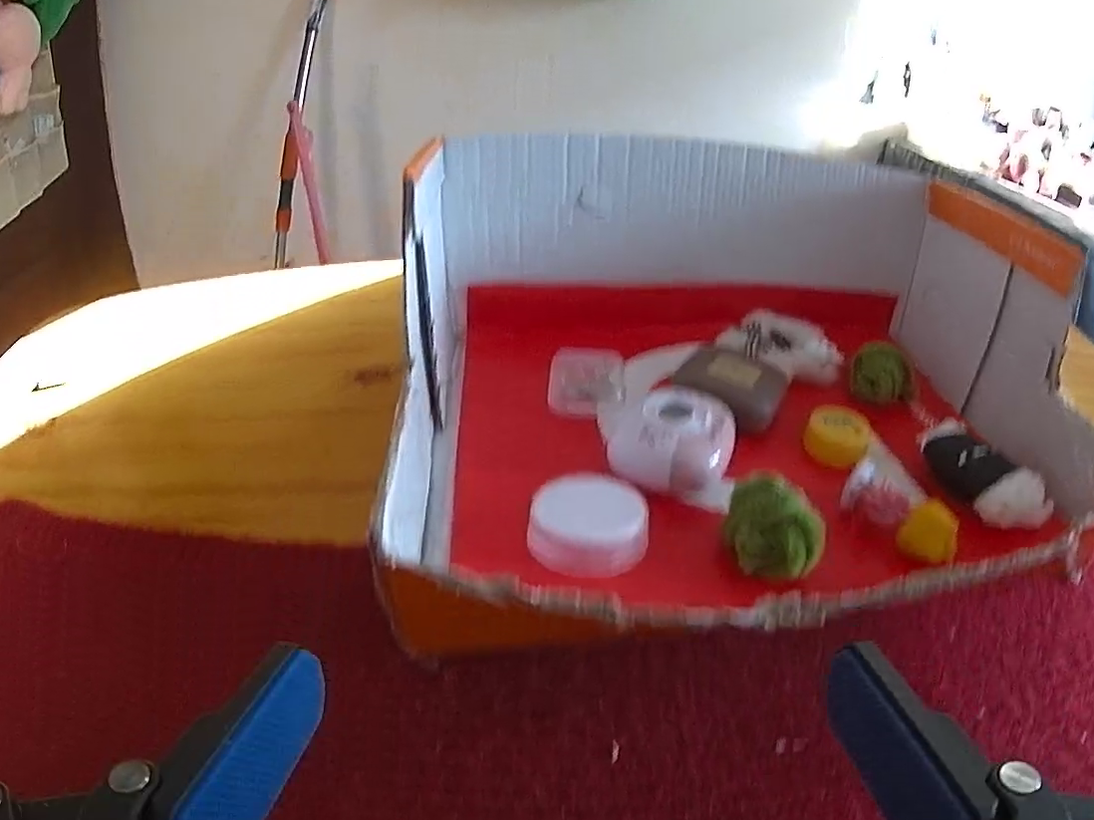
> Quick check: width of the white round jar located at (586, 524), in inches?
I'd estimate 1.5 inches.
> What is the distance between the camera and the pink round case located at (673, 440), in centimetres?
Depth: 21.4 centimetres.
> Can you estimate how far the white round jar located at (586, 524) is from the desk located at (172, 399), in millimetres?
I get 251 millimetres.
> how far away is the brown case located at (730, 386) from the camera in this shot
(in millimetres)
Around 256 millimetres.
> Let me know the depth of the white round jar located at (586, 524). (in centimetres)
It's about 19.2 centimetres away.
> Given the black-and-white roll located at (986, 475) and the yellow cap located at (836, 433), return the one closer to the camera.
The nearer one is the black-and-white roll.
